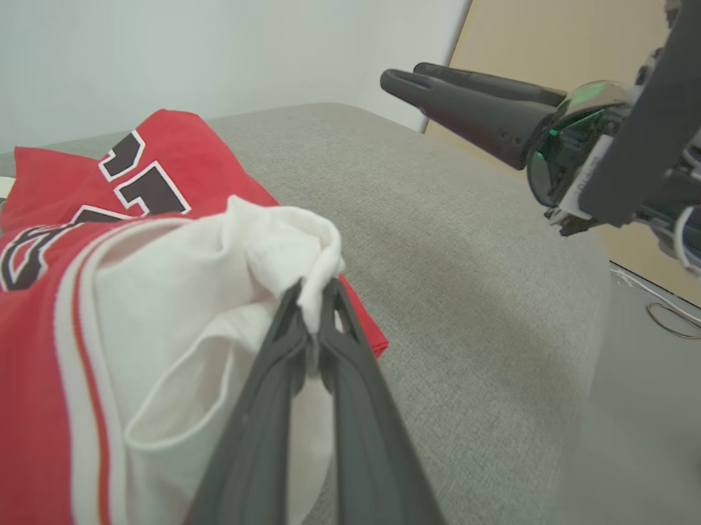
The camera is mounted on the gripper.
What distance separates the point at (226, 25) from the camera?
Roughly 0.546 m
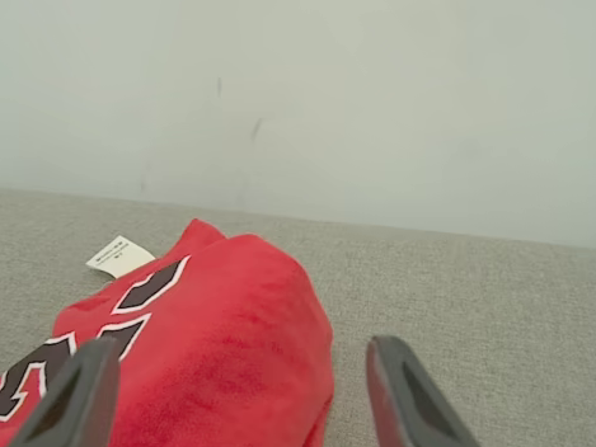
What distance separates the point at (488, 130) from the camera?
Roughly 0.504 m
